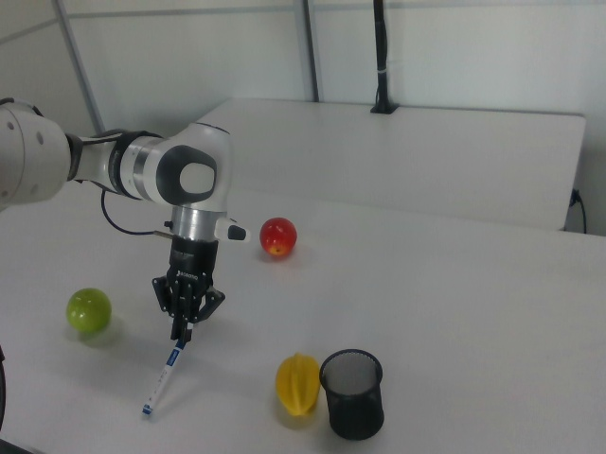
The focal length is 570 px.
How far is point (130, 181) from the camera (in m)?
0.840
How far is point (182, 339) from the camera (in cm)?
95.9
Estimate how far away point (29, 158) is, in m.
0.613
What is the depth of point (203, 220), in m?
0.906
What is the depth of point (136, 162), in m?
0.826
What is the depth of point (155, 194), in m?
0.826
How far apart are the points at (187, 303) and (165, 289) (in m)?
0.058
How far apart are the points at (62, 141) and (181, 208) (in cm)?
27.5
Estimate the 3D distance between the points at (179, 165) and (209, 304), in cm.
24.4
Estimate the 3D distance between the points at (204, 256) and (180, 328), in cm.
14.4
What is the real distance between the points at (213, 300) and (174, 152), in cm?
25.3
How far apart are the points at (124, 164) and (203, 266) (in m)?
0.205
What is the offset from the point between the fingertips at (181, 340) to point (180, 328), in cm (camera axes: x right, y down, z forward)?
-0.2, -1.8, 0.4
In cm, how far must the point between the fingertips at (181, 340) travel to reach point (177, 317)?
4.1
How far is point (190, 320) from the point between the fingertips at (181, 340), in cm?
4.8
